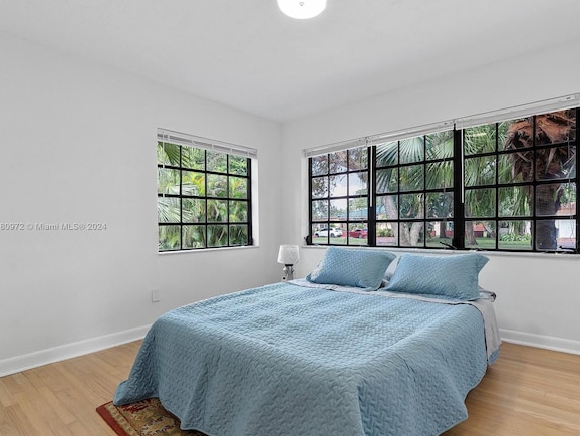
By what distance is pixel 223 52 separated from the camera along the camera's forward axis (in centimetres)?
298

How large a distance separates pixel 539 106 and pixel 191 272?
12.0 feet

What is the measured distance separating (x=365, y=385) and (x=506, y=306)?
7.99 feet

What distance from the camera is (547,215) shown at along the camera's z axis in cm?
300

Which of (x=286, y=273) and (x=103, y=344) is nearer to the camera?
(x=103, y=344)

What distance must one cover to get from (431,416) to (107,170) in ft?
10.3

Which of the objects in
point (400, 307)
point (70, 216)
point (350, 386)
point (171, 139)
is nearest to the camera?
point (350, 386)

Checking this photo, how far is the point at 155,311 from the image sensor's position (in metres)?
3.55

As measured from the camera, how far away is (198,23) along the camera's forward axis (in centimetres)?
256

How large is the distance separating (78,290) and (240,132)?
2476 mm

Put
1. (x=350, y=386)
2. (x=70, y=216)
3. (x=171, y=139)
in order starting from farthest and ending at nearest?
(x=171, y=139) → (x=70, y=216) → (x=350, y=386)

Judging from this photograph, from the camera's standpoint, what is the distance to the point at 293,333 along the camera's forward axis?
5.99ft

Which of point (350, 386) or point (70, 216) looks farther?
point (70, 216)

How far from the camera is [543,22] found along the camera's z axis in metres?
2.54

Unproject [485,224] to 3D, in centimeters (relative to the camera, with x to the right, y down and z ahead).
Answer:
(186, 6, 332)

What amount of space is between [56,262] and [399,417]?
2.86m

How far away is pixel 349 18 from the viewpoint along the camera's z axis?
2488 mm

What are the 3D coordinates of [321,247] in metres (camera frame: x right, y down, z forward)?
(0.40, 0.38, 4.45)

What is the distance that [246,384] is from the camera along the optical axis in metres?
1.54

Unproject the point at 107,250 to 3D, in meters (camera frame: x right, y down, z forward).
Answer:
(-1.65, 0.30, 3.23)

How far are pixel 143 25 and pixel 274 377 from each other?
253 centimetres

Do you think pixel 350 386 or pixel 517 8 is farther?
pixel 517 8

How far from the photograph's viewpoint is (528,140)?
3.11 meters
